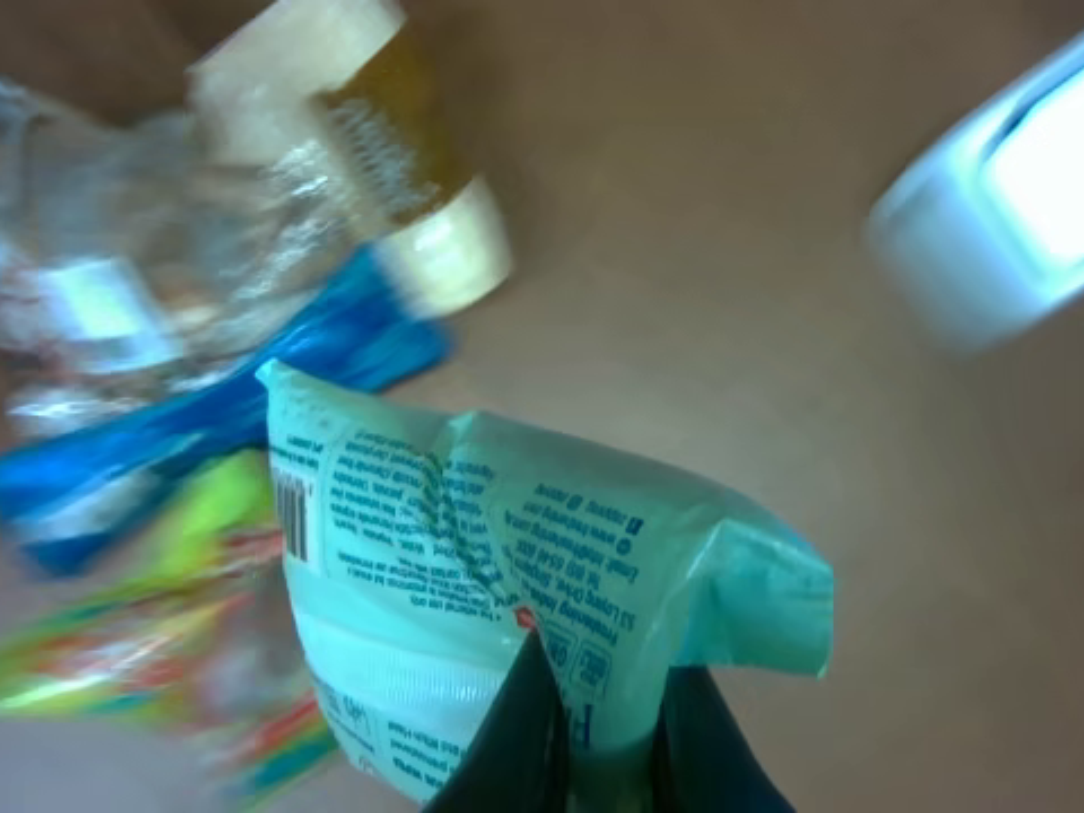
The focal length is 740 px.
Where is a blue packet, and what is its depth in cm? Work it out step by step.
Position in the image: (66, 493)
Endpoints: (4, 531), (404, 308)
Apparent span = sqrt((404 - 4)^2 + (531 - 308)^2) = 458 px
Actual span: about 18.5 cm
Distance = focal length * actual span / apparent span = 740 * 18.5 / 458 = 29.9 cm
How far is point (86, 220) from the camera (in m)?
0.29
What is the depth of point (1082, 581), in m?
0.36
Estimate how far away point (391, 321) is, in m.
0.33
